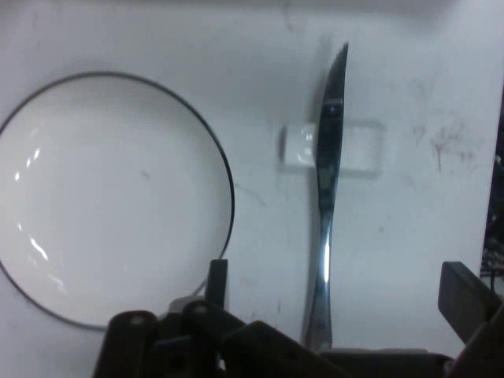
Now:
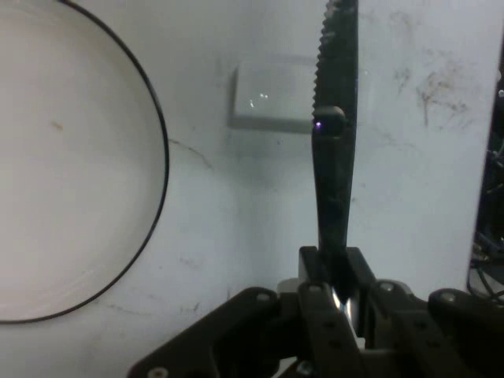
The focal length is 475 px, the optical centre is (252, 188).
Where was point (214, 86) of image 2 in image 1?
[267, 140]
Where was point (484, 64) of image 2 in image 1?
[487, 120]
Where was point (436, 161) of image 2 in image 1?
[448, 198]
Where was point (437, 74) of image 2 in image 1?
[447, 129]
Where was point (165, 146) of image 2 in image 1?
[230, 190]
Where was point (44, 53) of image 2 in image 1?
[136, 118]
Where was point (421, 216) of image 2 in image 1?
[437, 242]
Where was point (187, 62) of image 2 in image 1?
[245, 122]
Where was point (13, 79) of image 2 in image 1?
[113, 138]
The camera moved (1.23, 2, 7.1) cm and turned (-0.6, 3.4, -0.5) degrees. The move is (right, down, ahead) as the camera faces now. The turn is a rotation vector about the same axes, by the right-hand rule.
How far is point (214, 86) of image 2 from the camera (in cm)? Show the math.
In image 1: (267, 140)
Lens distortion: small
Corrected for the turn = (267, 140) rotated by (0.6, -3.4, 0.5) degrees = (239, 135)
Shift in y = 135 - 86 = 49 px
Pixels from centre = 135 - 188 = -53 px
Depth = (focal length · move down - pixels from centre · move ahead) / shift = (475 · 2 - (-53) · 7.1) / 49 = (950 - (-376.3)) / 49 = 1326.3 / 49 = 27.1 cm
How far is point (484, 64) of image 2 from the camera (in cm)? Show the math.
In image 1: (487, 120)
Lens distortion: small
Corrected for the turn = (487, 120) rotated by (0.6, -3.4, 0.5) degrees = (454, 119)
Shift in y = 119 - 64 = 55 px
Pixels from centre = 119 - 188 = -69 px
Depth = (focal length · move down - pixels from centre · move ahead) / shift = (475 · 2 - (-69) · 7.1) / 55 = (950 - (-489.9)) / 55 = 1439.9 / 55 = 26.2 cm
